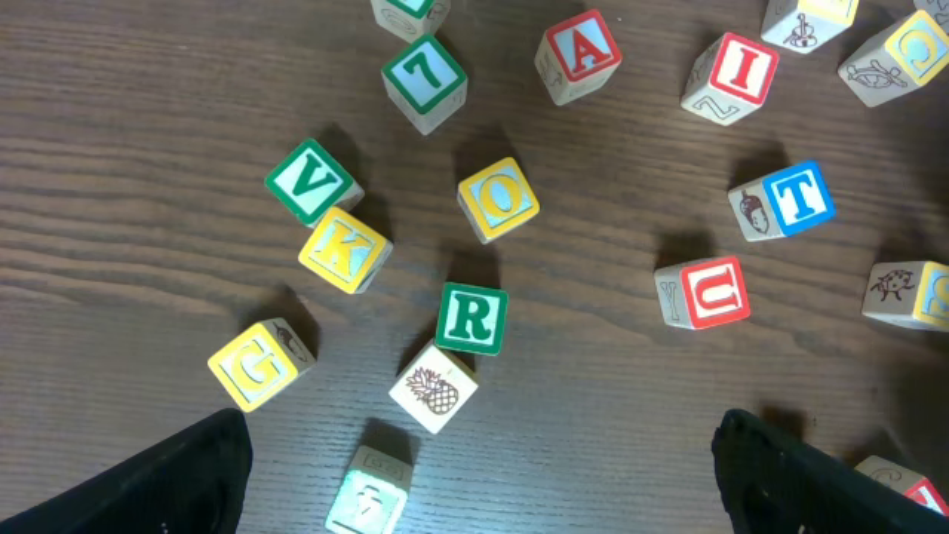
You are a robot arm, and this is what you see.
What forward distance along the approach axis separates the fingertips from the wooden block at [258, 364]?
4.0 in
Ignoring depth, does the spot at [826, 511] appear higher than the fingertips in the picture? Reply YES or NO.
NO
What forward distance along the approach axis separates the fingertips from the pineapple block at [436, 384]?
4.0 in
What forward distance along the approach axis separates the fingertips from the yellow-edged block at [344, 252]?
5.0 in
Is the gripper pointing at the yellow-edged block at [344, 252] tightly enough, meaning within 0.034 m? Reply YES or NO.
NO
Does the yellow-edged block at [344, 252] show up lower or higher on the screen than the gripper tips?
higher
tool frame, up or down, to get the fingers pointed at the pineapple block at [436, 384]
down
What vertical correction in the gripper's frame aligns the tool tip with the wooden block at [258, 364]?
down by 2.4 in
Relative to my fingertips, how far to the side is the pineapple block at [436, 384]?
left by 0.7 in
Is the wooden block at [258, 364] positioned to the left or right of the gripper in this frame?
left
